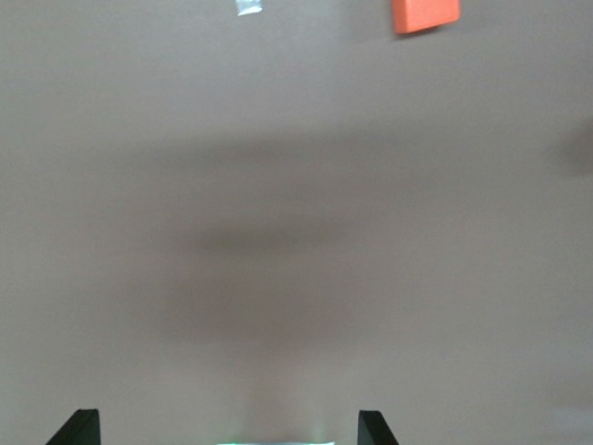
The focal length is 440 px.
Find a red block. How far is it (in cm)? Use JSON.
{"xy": [426, 3], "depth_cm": 41.2}
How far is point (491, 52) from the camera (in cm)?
47.2
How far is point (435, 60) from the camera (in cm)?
47.7
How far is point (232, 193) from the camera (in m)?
0.542
